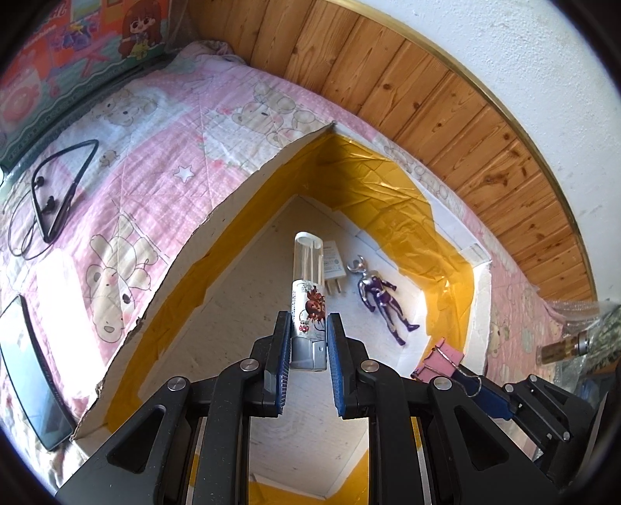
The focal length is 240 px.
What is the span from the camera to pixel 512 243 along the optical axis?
1.504 feet

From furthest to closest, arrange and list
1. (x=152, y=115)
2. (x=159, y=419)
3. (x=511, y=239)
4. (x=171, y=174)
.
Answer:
(x=511, y=239), (x=152, y=115), (x=171, y=174), (x=159, y=419)

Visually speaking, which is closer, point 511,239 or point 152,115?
point 152,115

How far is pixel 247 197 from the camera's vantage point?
156 millimetres

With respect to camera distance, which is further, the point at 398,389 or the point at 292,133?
the point at 292,133

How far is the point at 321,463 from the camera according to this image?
7.12 inches

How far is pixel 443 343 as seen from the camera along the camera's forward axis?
0.400 ft

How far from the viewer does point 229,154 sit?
289 millimetres

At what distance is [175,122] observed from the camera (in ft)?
0.916

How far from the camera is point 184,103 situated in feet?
0.983

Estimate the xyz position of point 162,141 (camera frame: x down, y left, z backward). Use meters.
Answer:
(-0.160, 0.200, -0.259)

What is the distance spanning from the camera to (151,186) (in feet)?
0.764

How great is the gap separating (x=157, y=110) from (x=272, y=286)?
338 mm

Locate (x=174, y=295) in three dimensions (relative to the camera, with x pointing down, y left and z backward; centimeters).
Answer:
(2.3, 8.2, -13.1)

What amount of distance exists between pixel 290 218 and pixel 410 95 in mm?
336

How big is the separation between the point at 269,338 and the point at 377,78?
0.464 meters

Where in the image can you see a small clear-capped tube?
(309,288)

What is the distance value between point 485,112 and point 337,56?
0.295m
